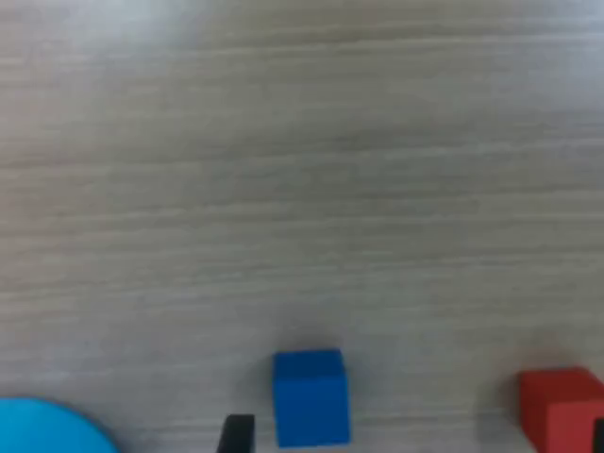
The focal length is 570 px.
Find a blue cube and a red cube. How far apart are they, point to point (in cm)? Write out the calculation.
Blue cube: pixel (310, 397), depth ≈ 19.6 cm
Red cube: pixel (559, 409), depth ≈ 19.8 cm
Difference in the image plane ≈ 8.4 cm
Depth difference = 19.8 - 19.6 = 0.2 cm
Straight-line distance = √(difference in the image plane² + depth difference²) = √(8.4² + 0.2²) = 8.4 cm
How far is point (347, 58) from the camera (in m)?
0.196
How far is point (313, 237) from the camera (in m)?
0.210
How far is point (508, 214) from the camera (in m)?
0.209
